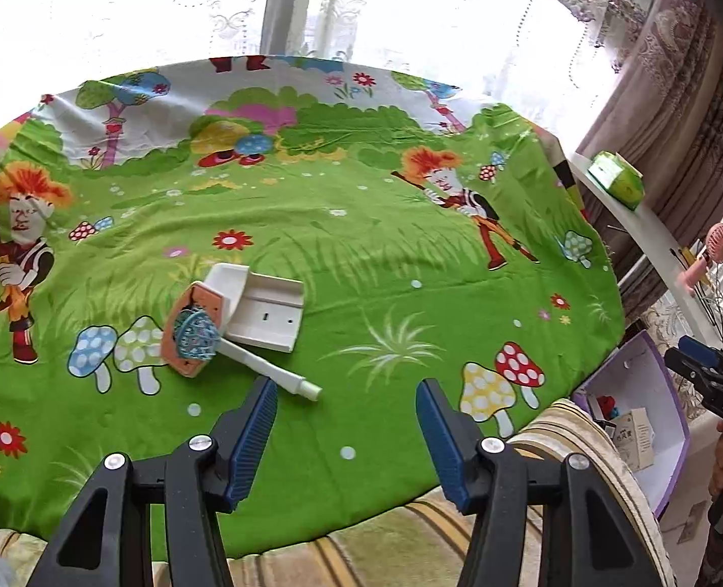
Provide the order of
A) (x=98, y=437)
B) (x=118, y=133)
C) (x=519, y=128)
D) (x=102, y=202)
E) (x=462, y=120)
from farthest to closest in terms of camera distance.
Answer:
(x=462, y=120), (x=519, y=128), (x=118, y=133), (x=102, y=202), (x=98, y=437)

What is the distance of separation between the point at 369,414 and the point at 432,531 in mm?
99

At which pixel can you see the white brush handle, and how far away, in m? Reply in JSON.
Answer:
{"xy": [279, 371], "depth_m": 0.205}

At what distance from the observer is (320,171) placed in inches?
16.00

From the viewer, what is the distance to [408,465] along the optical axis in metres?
0.196

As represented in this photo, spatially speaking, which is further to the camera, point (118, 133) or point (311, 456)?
point (118, 133)

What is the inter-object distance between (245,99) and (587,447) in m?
0.602

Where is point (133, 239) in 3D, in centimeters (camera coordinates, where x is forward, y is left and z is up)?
(26.0, 23.9, 5.9)

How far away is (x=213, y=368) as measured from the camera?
0.205 meters

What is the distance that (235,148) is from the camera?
39.0 cm

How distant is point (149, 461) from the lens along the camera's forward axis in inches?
2.51

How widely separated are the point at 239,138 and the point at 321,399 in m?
0.385

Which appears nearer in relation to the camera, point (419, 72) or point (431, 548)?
point (431, 548)

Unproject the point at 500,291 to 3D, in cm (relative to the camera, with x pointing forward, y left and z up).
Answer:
(33.4, -16.0, 0.3)

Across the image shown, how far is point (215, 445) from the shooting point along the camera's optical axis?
7.1 centimetres

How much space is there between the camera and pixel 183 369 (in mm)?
188

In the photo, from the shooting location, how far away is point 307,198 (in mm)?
360

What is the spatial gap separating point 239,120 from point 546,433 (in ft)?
1.771
